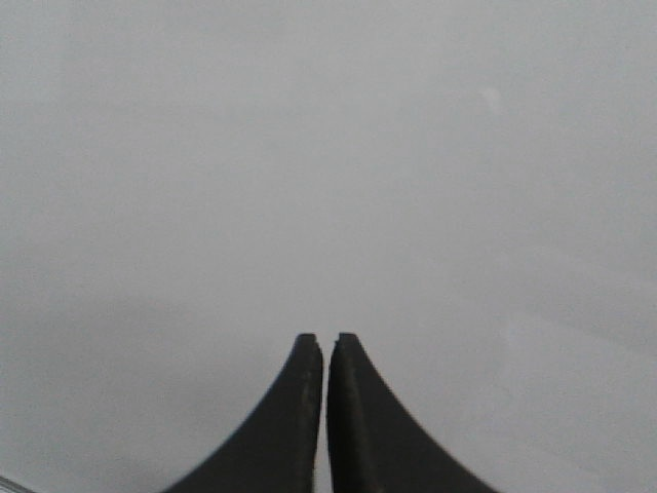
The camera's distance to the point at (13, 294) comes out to 0.276 meters.
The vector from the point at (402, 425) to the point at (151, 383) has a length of 0.226 meters.
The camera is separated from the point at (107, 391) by 0.278 meters.
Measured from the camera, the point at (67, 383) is 0.281 meters away.
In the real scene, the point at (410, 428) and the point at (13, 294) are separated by 0.269 meters, point to point.
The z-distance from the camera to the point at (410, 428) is 0.077 meters.
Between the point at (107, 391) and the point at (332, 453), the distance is 0.218 meters.
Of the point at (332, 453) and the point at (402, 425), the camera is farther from the point at (332, 453).
